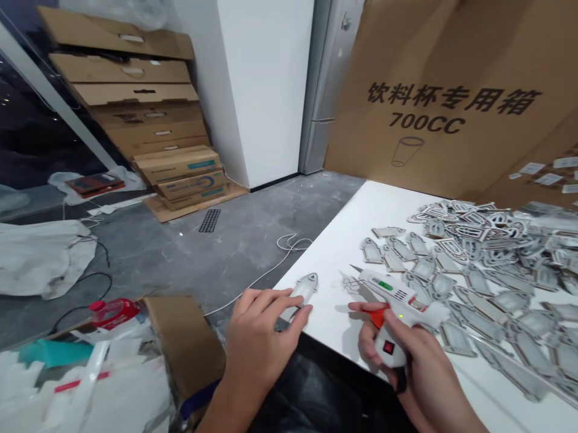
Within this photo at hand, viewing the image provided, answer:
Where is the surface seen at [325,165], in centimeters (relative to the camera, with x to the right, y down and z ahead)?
(13.2, -24.9, 71.4)

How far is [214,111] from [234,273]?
1486 mm

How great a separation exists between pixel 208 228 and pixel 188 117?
102.3 centimetres

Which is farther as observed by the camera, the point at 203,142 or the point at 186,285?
the point at 203,142

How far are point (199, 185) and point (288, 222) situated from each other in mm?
755

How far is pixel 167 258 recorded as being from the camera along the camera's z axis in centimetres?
119.5

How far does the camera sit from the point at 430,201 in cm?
56.7

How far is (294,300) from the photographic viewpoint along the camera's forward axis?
28.0 cm

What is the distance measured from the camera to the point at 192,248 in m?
1.257

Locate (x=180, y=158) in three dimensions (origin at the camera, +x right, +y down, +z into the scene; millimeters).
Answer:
(-703, -497, 1239)

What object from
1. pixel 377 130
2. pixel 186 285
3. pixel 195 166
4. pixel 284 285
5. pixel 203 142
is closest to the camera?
pixel 284 285

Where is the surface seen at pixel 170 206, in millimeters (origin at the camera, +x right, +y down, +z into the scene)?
(-885, -101, 1435)

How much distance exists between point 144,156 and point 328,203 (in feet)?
4.394

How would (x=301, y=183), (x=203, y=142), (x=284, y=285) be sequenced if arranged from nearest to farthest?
1. (x=284, y=285)
2. (x=203, y=142)
3. (x=301, y=183)

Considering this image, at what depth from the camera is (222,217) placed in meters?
1.473

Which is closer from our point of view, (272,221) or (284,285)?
(284,285)

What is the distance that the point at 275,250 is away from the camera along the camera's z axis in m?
1.233

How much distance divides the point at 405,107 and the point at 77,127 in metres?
1.779

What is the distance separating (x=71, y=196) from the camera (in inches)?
50.14

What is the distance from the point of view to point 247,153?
4.715 ft

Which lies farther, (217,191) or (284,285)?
(217,191)

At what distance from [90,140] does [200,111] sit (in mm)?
753

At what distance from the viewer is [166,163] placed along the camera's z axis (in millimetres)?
1203
